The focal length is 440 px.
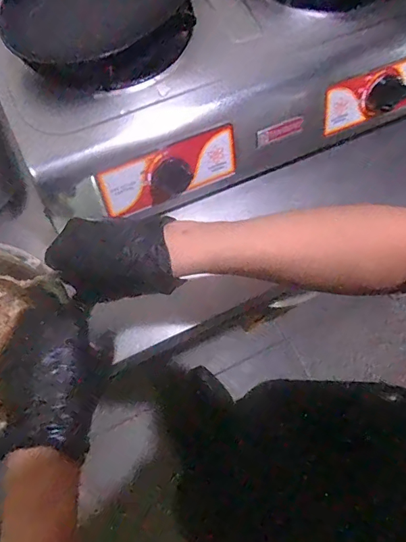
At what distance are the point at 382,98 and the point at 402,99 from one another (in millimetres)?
40

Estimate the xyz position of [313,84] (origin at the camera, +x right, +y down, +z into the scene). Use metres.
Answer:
(0.132, -0.228, 0.547)

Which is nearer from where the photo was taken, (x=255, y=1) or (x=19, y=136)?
(x=19, y=136)

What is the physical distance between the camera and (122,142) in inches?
18.69

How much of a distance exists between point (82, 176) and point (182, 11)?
0.818 feet

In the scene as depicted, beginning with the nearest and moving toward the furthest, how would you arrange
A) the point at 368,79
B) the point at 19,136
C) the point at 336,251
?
the point at 336,251, the point at 19,136, the point at 368,79

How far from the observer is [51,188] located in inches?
18.16

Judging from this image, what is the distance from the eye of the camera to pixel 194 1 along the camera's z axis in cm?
53.8

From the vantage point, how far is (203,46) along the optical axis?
551 millimetres

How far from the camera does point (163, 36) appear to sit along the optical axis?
0.51 metres

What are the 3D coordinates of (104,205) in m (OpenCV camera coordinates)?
(-0.116, -0.075, 0.494)

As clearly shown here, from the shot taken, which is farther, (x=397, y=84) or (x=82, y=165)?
(x=397, y=84)

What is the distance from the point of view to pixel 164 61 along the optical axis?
51.0 cm

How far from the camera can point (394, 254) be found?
0.36 meters

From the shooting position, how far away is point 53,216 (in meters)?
0.49

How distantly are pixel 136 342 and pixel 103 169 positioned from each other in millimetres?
203

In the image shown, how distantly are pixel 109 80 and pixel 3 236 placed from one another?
0.756 ft

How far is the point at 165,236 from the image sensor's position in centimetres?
34.5

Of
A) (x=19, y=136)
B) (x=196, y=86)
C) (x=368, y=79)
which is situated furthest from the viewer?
(x=368, y=79)

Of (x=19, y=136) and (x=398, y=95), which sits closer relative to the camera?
(x=19, y=136)

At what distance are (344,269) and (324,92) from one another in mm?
294

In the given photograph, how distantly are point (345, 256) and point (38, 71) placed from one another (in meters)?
0.38

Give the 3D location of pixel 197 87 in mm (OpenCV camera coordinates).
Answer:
(-9, -210, 500)
